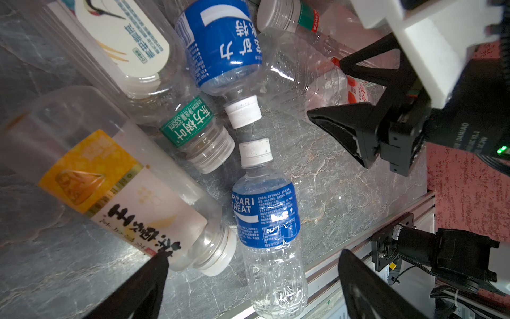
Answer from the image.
So if I just push forward from here, do I pass within 1 in of the yellow-label bottle at x=118, y=182? -> no
Is the fingertip distance to the blue-label bottle at x=265, y=218 shorter than 5 in? -> yes
